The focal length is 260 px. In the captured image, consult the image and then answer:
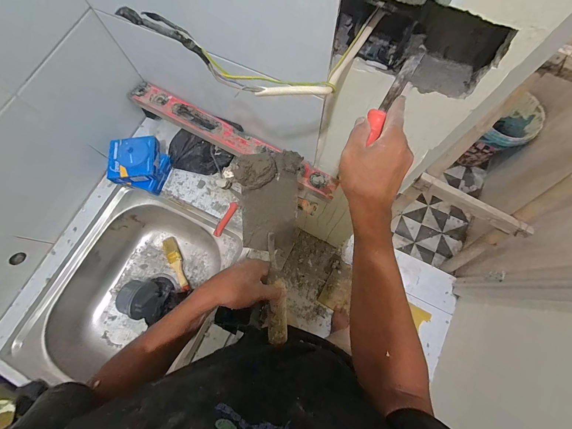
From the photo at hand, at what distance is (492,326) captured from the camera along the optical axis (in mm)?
1111

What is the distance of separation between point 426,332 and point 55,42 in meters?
1.711

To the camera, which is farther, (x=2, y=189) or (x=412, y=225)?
(x=412, y=225)

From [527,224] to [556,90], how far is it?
796 millimetres

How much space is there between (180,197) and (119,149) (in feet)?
0.585

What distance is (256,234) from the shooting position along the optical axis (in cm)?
46.1

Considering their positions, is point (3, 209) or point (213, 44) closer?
point (213, 44)

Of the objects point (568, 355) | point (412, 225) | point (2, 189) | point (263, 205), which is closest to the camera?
point (263, 205)

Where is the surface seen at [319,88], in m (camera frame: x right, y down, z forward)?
(0.040, -0.150, 0.316)

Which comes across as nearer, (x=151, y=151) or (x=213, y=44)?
(x=213, y=44)

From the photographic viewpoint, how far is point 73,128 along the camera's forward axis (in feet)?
1.990

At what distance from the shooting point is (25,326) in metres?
0.616

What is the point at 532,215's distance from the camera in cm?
101.6

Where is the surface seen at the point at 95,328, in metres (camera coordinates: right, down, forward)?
(-0.506, 0.303, 0.705)

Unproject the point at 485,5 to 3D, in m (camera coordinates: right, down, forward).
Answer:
(0.193, -0.202, 0.256)

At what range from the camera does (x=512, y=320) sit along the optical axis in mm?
1026

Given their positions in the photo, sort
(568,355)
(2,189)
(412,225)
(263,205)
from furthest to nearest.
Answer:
1. (412,225)
2. (568,355)
3. (2,189)
4. (263,205)

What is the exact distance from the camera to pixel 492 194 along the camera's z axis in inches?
59.92

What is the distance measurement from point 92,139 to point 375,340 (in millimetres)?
758

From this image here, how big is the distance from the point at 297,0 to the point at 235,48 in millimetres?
147

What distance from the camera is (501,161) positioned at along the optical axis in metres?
1.636

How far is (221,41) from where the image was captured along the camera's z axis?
1.610ft

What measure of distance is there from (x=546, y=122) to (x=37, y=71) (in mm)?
1948
